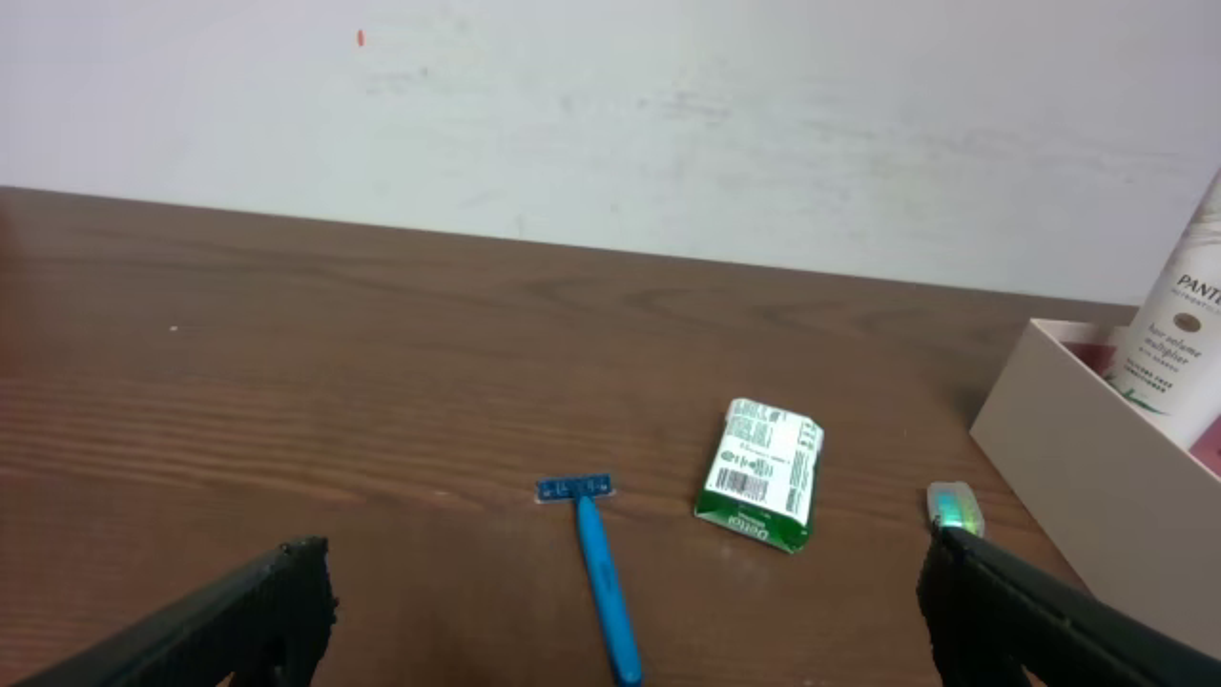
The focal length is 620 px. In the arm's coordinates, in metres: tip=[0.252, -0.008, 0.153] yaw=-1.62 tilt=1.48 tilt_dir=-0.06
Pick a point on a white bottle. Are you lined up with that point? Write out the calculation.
White bottle: pixel (1164, 373)
Going straight down, the gripper lands: below the picture
Error right in the picture ≈ 0.282 m
Error up in the picture ≈ 0.191 m
Picture right, in the arm's axes = (cos(yaw), sin(yaw)) = (cos(-1.62), sin(-1.62)) = (-0.049, -0.999)
Picture up, in the arm's axes = (-sin(yaw), cos(yaw)) = (0.999, -0.049)
Move = error right · picture right + error up · picture up = 0.282 · (-0.049, -0.999) + 0.191 · (0.999, -0.049) = (0.177, -0.291) m
Goal = tip + move = (0.252, -0.008) + (0.177, -0.291) = (0.429, -0.299) m
Length of the move = √(0.177² + (-0.291)²) = 0.341 m
Lined up (within 0.02 m)? 0.341 ≥ 0.02, so no
